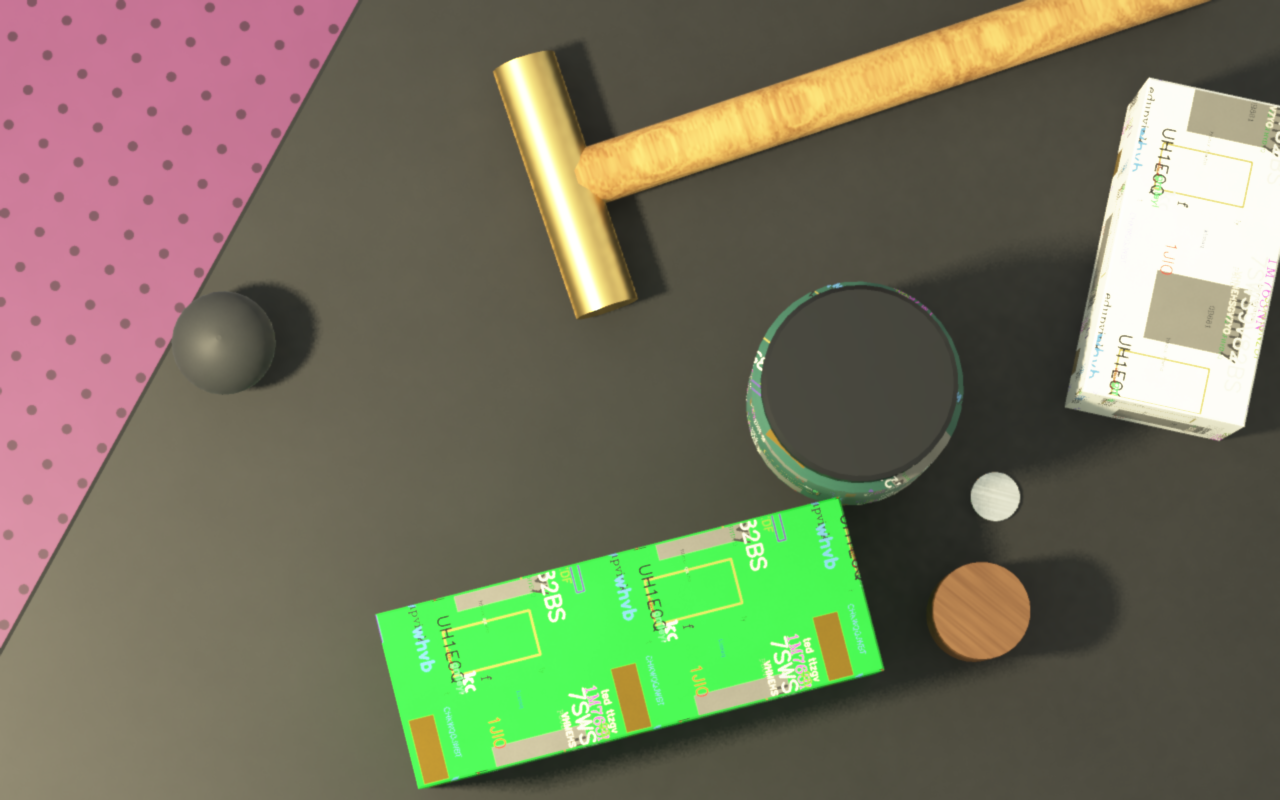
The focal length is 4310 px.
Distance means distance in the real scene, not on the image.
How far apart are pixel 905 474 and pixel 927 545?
9.3 centimetres

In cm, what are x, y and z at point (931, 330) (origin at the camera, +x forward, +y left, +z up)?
(170.2, -11.5, 2.7)

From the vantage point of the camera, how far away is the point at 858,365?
1701 mm

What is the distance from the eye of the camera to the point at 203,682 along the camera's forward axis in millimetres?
1795

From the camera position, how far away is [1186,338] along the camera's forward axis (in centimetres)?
173.1

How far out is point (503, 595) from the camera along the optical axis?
1.729 meters

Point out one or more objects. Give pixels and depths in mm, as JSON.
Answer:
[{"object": "cylinder", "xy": [978, 612], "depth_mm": 1755}, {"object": "jar", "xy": [854, 392], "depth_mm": 1700}]

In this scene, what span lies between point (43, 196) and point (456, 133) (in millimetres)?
967

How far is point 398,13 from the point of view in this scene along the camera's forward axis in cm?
182.0

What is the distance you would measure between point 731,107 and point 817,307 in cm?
12.9

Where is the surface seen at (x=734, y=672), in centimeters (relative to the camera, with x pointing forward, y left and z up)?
(172.6, -3.8, -10.9)

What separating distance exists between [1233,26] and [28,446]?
1119 mm

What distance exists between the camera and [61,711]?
179.4 centimetres

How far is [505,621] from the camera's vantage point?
68.03 inches

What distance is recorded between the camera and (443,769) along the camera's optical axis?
1.723 metres
